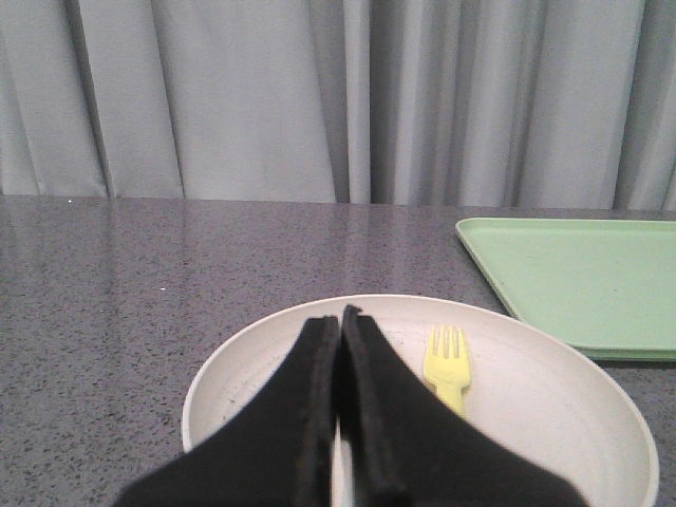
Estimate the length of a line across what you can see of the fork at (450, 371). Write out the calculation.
Actual size ≈ 2.5 cm
Opposite edges: (424, 371), (469, 371)
Apparent size = 469 − 424 = 45 px
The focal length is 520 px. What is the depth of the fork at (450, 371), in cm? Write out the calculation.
Depth = focal length × actual size ÷ apparent size = 520 × 2.5 ÷ 45 = 28.9 cm
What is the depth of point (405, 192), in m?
0.67
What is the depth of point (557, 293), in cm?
40.5
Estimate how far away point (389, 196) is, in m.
0.68
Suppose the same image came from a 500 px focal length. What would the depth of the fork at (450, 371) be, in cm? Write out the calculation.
Depth = focal length × actual size ÷ apparent size = 500 × 2.5 ÷ 45 = 27.8 cm
